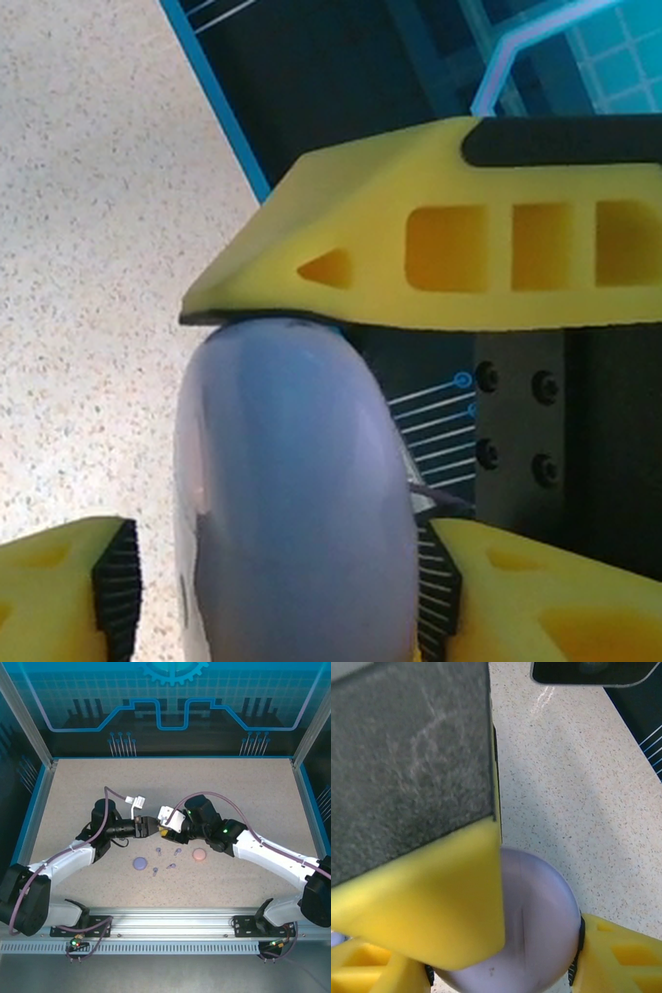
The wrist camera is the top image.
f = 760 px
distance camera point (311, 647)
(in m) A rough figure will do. 0.07 meters
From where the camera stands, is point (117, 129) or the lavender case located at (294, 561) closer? The lavender case located at (294, 561)
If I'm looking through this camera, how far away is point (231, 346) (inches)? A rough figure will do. 3 inches
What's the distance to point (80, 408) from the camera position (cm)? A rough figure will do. 38 centimeters
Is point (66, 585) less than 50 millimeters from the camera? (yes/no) No
